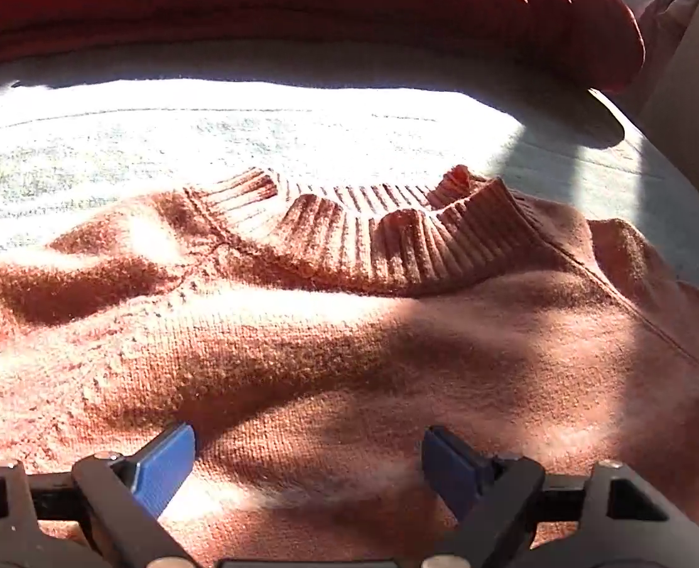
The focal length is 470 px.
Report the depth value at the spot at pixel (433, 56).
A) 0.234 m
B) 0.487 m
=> B
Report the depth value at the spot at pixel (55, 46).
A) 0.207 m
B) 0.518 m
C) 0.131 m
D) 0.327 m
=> D
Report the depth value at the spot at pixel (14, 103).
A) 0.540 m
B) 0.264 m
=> B
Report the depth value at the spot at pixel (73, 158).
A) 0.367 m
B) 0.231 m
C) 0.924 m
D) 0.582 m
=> B
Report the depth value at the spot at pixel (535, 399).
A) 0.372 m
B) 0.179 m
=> B
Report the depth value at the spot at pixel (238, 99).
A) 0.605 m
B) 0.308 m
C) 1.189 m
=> B
